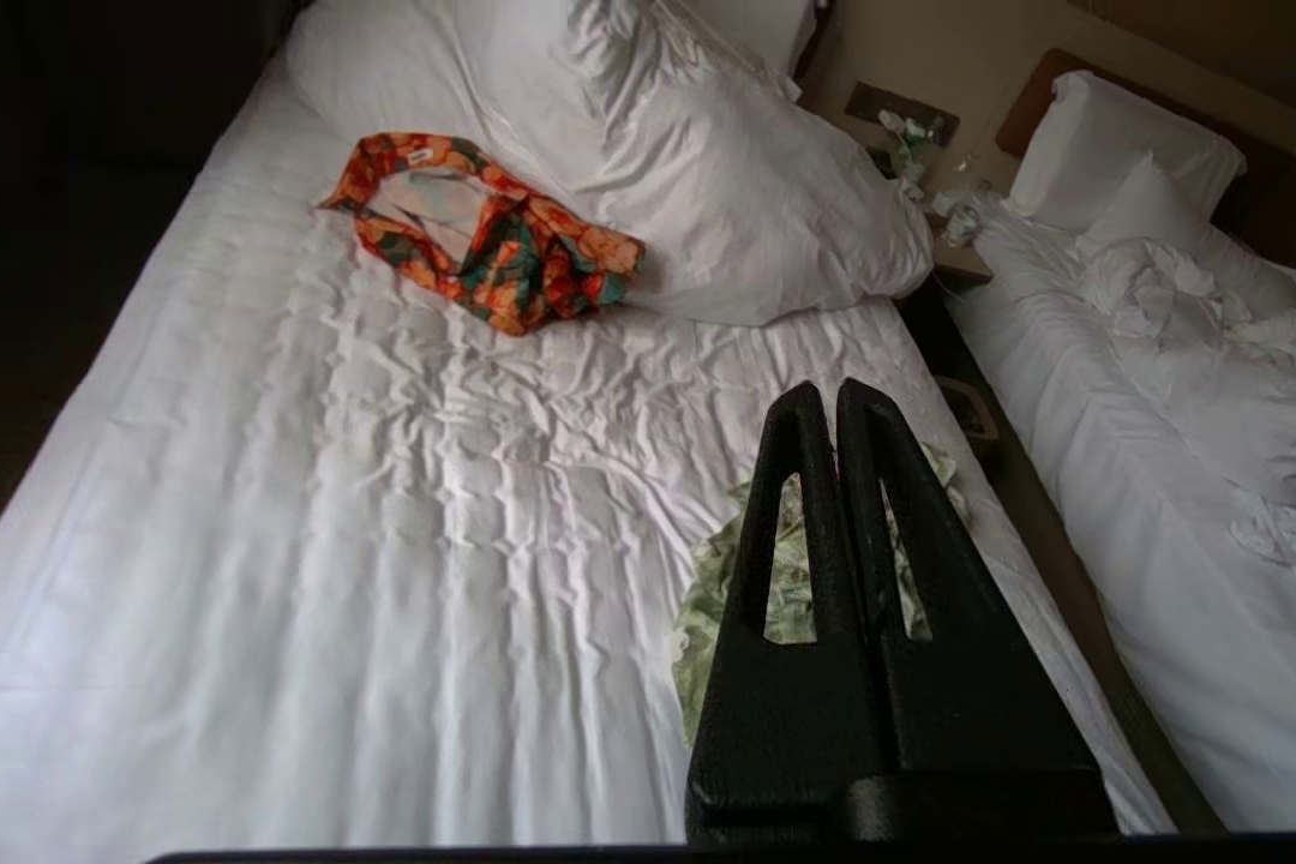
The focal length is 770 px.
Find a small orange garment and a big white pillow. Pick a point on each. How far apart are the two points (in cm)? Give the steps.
Small orange garment: pixel (549, 265), depth ≈ 107.3 cm
Big white pillow: pixel (688, 160), depth ≈ 116.8 cm
Gap in the image plane ≈ 25.9 cm
Depth gap = 116.8 - 107.3 = 9.5 cm
Total distance = √(gap in the image plane² + depth gap²) = √(25.9² + 9.5²) = 27.6 cm
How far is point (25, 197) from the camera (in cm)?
157.2
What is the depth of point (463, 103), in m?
1.174
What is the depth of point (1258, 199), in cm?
271.3
